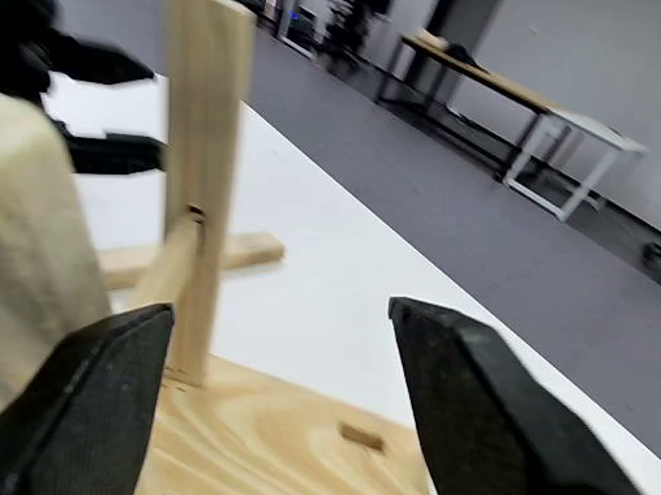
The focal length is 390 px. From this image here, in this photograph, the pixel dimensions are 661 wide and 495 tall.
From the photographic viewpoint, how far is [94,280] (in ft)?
0.276

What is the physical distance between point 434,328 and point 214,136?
0.385ft

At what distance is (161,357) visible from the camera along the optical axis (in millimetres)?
84

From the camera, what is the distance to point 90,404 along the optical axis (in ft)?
0.188

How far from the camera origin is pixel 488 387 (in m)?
0.062

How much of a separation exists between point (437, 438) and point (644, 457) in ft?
1.422

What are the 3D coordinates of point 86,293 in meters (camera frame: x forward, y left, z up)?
(0.083, 0.054, -0.010)

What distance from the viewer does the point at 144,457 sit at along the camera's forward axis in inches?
3.11

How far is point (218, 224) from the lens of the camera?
179mm

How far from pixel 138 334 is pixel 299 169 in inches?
21.13

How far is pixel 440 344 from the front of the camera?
76mm

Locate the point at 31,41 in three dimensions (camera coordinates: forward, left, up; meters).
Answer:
(0.251, 0.196, 0.136)

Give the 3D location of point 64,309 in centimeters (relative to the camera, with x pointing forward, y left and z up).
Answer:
(7.6, 5.5, -1.3)

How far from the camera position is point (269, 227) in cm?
45.5

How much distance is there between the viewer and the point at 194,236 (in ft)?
0.571

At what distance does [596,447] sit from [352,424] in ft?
0.810

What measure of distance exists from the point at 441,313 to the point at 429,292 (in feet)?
1.308
